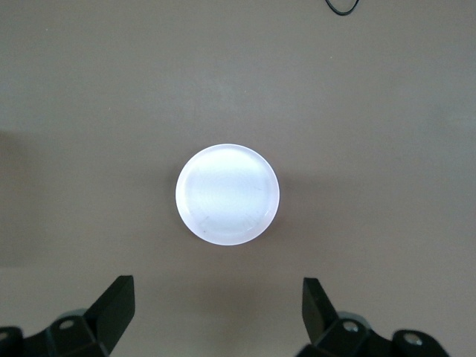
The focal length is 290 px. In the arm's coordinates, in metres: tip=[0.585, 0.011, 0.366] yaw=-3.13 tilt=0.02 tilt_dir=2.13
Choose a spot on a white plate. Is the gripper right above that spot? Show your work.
White plate: pixel (227, 193)
Where the gripper would land: (230, 186)
Gap right in the picture: about -0.005 m
Gap up in the picture: about -0.012 m
Picture right, in the arm's axes = (cos(yaw), sin(yaw)) = (cos(-3.13), sin(-3.13)) = (-1.000, -0.012)
Picture up, in the arm's axes = (-sin(yaw), cos(yaw)) = (0.012, -1.000)
Move = gap right * picture right + gap up * picture up = -0.005 * (-1.000, -0.012) + (-0.012) * (0.012, -1.000) = (0.005, 0.012) m
Target = tip + move = (0.585, 0.011) + (0.005, 0.012) = (0.590, 0.023) m
Distance to move = sqrt(0.005^2 + 0.012^2) = 0.013 m
Lined up (within 0.02 m)? 0.013 < 0.02, so yes
